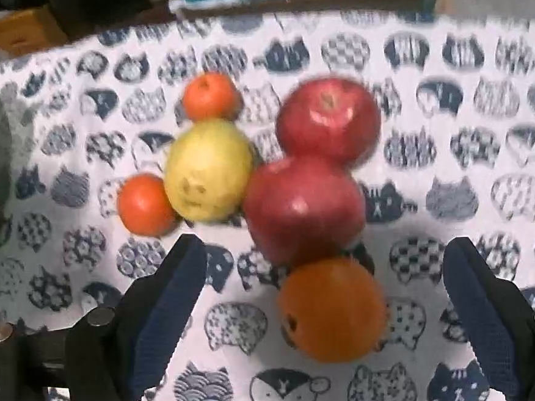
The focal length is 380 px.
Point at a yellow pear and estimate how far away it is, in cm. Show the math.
Pixel: (209, 162)
Edges: (192, 221), (223, 120)
Size in pixels = √((223 - 192)² + (221 - 120)²) = 106 px
Real size ≈ 6.8 cm
Distance from the camera = focal length × real size / size in pixels = 380 × 6.8 / 106 = 24.4 cm
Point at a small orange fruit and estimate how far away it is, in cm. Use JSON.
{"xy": [331, 303], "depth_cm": 18.2}
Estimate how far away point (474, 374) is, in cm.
19.6
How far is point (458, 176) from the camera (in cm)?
27.4
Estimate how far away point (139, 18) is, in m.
0.765
